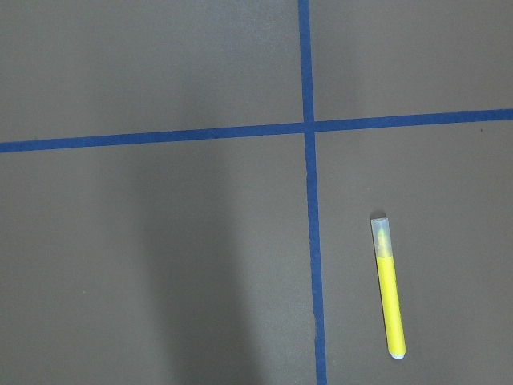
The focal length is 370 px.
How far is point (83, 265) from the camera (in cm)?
37.0
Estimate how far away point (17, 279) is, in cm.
37.4
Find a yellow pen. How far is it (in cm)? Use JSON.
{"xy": [396, 344], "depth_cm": 34.9}
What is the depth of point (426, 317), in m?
0.36
